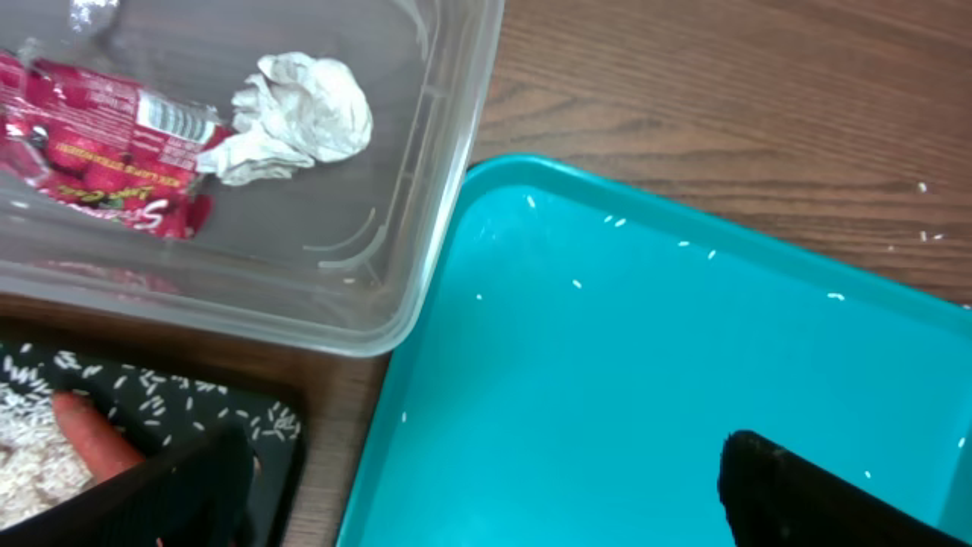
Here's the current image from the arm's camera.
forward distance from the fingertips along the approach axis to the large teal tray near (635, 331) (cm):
17.9
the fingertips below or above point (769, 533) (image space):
above
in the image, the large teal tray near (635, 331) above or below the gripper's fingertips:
above
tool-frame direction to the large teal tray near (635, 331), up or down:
down
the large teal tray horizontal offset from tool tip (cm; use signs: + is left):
-8.9
